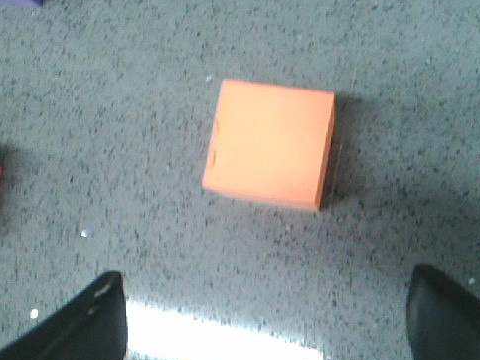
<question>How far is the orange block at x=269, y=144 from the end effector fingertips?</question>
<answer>Around 14.3 centimeters.</answer>
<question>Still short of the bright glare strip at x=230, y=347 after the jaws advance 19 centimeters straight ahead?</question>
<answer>No.</answer>
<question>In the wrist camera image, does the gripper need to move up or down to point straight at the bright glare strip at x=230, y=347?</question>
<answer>Down.</answer>
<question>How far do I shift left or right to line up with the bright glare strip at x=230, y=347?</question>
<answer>Left: 2.6 centimeters.</answer>
